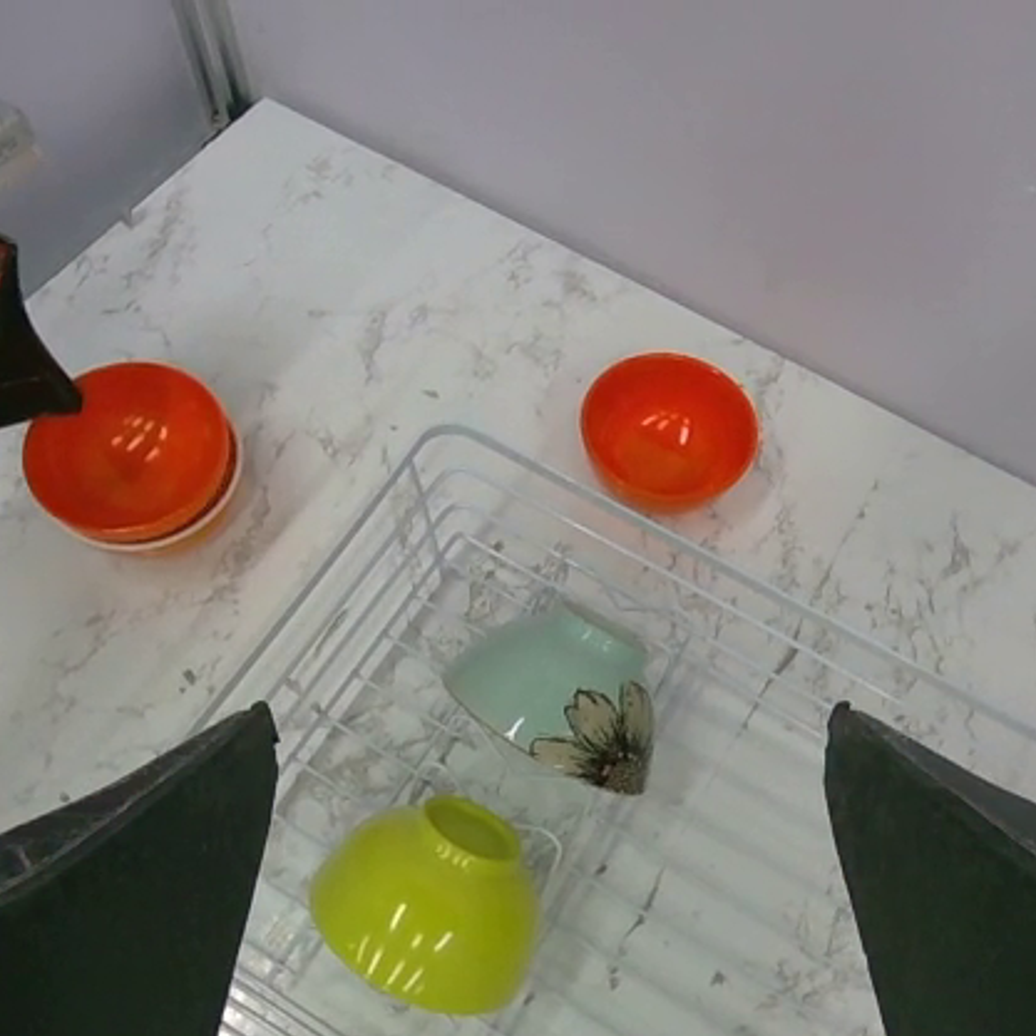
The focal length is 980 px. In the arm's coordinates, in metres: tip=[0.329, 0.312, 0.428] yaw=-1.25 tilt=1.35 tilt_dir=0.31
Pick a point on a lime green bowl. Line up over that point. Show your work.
Lime green bowl: at (423, 900)
Spot straight below the gripper: (521, 986)
Gap right in the image ≈ -0.044 m
Gap up in the image ≈ 0.030 m
Image right, in the arm's axes = (cos(yaw), sin(yaw)) = (cos(-1.25), sin(-1.25)) = (0.315, -0.949)
Image up, in the arm's axes = (-sin(yaw), cos(yaw)) = (0.949, 0.315)
Move = gap right × image right + gap up × image up = -0.044 × (0.315, -0.949) + 0.030 × (0.949, 0.315) = (0.015, 0.051) m
Target = tip + move = (0.329, 0.312) + (0.015, 0.051) = (0.344, 0.363) m
Length of the move = √(0.015² + 0.051²) = 0.053 m
Lined up already (within 0.02 m)? 0.053 ≥ 0.02, so no
